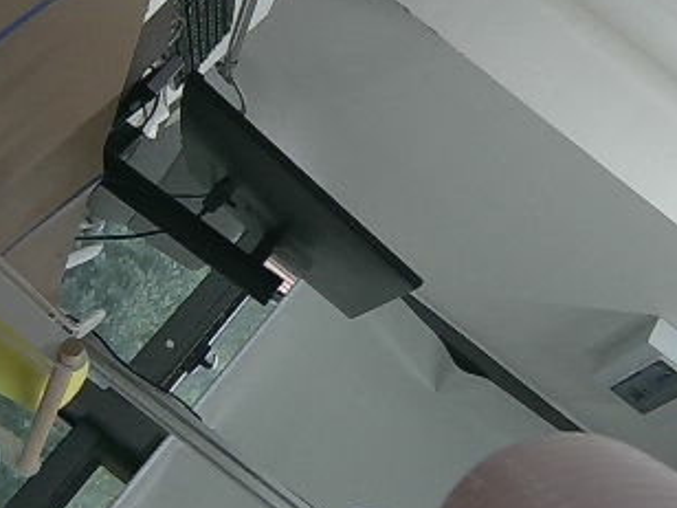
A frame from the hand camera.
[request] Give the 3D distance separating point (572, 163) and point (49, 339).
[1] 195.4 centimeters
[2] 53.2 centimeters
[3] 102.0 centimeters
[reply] 1
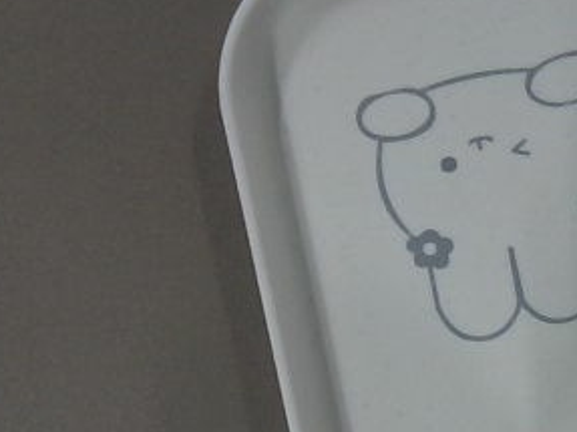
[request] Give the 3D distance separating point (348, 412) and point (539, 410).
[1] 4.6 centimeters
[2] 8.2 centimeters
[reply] 1
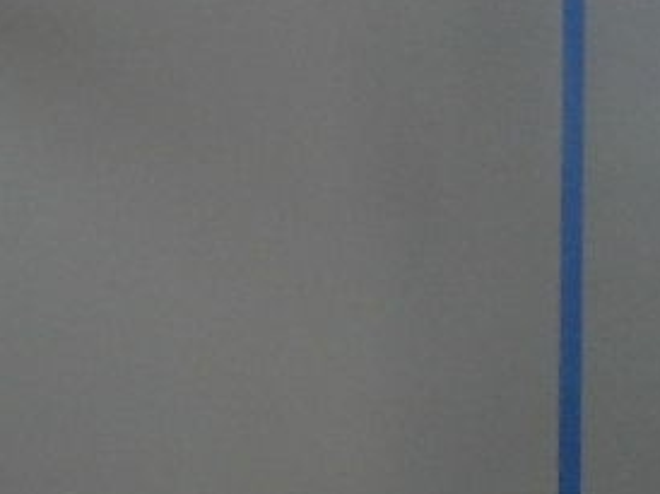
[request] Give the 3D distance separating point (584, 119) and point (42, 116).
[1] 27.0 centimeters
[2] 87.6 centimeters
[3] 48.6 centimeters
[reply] 1
